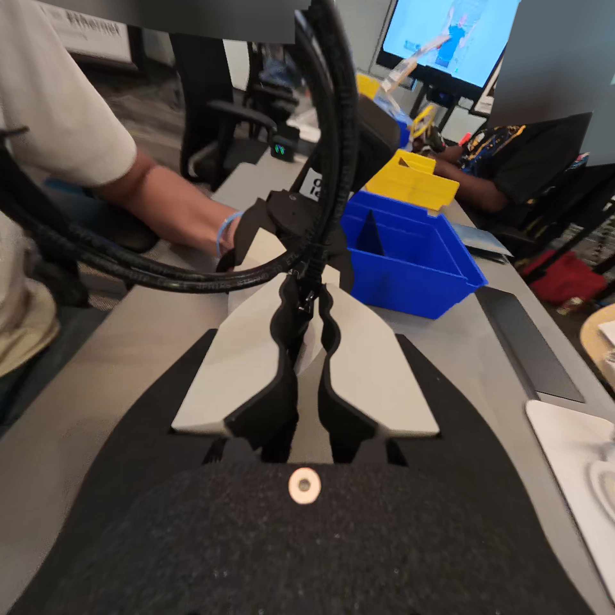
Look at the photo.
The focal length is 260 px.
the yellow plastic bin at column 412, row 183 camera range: 32 in
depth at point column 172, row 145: 89 in
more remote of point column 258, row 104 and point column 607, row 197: Point column 258, row 104
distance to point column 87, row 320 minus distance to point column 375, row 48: -131 in
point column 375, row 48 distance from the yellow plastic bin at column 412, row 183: 175 in
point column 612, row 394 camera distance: 25 in
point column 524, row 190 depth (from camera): 36 in
